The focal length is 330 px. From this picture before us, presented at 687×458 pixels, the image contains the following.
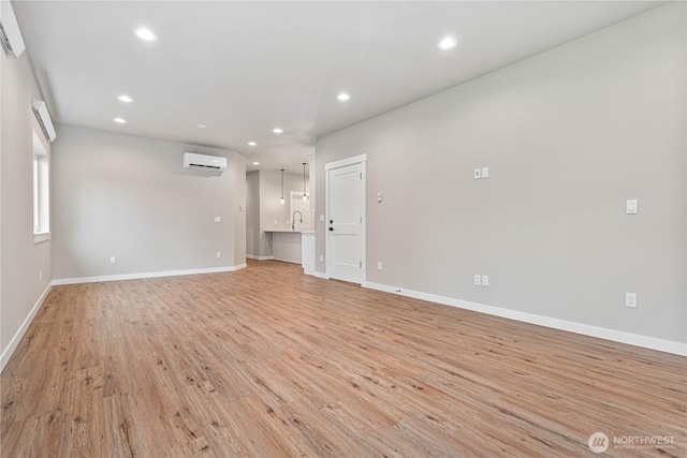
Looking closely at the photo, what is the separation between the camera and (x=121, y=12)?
2.59 meters

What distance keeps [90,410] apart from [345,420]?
1.36 m

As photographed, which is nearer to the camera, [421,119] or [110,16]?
[110,16]

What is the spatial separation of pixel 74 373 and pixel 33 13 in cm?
278

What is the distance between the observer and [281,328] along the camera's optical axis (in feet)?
10.4

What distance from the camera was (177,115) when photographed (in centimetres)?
502

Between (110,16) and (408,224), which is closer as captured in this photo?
(110,16)

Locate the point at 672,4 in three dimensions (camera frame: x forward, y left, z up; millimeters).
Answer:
(2525, -2534, 1728)

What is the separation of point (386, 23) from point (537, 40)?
56.8 inches

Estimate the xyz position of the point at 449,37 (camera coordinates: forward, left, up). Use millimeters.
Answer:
(2961, -955, 1735)

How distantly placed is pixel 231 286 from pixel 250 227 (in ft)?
16.5

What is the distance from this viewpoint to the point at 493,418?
1666mm

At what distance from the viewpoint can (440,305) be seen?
13.5ft

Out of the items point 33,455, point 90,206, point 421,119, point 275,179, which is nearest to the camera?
point 33,455

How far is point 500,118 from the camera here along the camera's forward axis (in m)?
3.59

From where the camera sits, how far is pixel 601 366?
2.29 metres

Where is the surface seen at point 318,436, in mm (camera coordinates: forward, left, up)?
(1534, 118, -970)

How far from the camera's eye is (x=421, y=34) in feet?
9.61

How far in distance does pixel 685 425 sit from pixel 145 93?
563cm

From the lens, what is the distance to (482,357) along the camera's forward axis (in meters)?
2.46

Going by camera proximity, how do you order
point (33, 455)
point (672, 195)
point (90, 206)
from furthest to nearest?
point (90, 206)
point (672, 195)
point (33, 455)

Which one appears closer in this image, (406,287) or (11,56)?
(11,56)

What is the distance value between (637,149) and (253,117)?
183 inches
